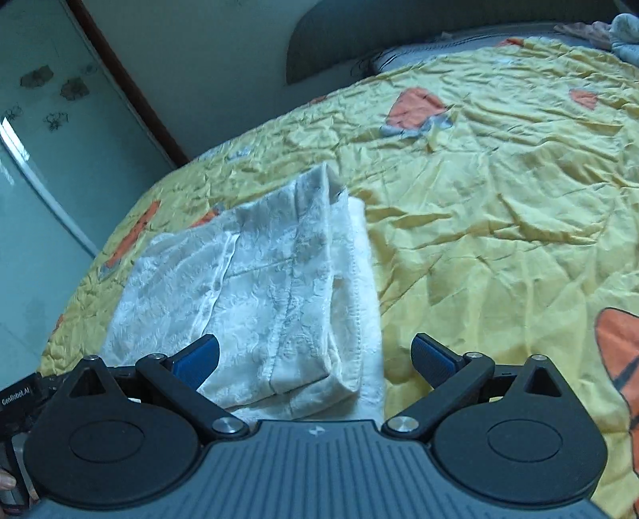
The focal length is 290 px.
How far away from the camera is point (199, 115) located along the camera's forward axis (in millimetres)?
1337

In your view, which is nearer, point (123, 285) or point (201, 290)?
point (201, 290)

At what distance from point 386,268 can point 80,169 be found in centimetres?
127.8

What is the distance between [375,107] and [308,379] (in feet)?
1.461

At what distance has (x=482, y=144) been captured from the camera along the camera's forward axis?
0.819 feet

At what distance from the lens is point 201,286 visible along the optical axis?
24.6cm

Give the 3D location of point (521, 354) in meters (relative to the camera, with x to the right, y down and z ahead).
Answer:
(0.104, 0.044, 0.120)

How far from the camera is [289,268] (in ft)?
0.690

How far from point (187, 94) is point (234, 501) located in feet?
5.409

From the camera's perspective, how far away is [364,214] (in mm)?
244

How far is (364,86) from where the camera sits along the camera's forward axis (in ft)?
1.850

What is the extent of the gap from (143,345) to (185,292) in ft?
0.212

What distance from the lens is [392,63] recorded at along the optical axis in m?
0.798

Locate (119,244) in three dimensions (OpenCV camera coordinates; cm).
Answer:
(-43.0, -5.0, 55.6)

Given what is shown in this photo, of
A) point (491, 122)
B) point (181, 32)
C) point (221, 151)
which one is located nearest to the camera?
point (491, 122)

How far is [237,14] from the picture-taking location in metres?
0.961

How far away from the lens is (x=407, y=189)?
0.248 metres

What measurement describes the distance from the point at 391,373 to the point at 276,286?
0.100 metres

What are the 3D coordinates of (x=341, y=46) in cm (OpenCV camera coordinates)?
(11.5, -96.1, 105.0)

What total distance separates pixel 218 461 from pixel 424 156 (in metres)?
0.301

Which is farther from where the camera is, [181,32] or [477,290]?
[181,32]

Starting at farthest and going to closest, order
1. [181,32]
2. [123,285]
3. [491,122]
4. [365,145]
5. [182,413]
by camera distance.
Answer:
[181,32] → [123,285] → [365,145] → [491,122] → [182,413]

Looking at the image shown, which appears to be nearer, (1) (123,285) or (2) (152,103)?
(1) (123,285)
